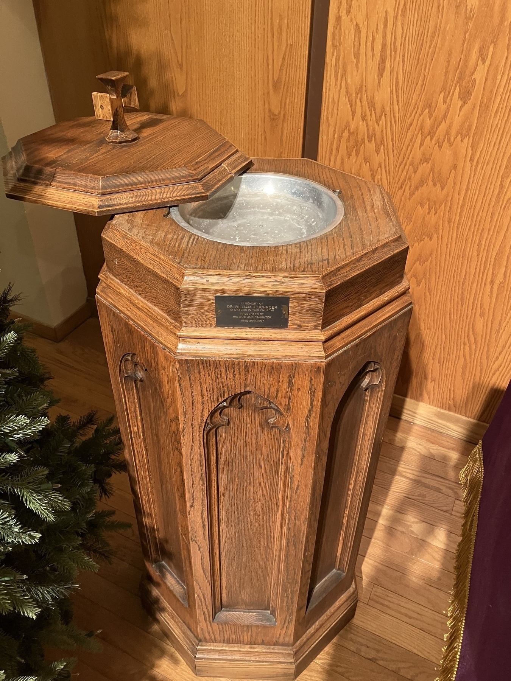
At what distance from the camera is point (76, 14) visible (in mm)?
1535

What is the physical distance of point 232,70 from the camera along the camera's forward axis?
1.40 meters

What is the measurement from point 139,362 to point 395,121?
0.88 metres

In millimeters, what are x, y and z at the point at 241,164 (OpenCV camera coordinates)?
(-23, -290, 944)

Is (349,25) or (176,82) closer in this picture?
(349,25)

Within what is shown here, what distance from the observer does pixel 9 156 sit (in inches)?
37.0

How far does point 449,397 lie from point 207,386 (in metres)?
1.14

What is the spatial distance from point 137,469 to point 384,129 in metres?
0.96

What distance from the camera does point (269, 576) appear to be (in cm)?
107

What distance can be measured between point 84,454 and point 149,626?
0.50 meters

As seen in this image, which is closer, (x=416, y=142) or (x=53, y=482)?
(x=53, y=482)

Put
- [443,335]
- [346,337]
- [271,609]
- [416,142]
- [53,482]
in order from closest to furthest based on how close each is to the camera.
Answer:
1. [346,337]
2. [53,482]
3. [271,609]
4. [416,142]
5. [443,335]

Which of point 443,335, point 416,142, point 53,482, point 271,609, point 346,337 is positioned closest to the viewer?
point 346,337

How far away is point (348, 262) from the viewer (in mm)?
761

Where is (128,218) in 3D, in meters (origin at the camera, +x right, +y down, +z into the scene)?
(-0.19, -0.18, 0.85)

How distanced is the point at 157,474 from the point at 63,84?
4.18 feet

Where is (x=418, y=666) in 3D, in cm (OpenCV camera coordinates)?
(36, 72, 126)

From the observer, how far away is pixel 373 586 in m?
1.41

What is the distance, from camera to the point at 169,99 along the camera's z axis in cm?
154

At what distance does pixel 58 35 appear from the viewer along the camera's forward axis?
5.30 feet

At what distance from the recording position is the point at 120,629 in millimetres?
1311

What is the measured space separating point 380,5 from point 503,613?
1.17m

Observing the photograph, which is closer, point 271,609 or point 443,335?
point 271,609
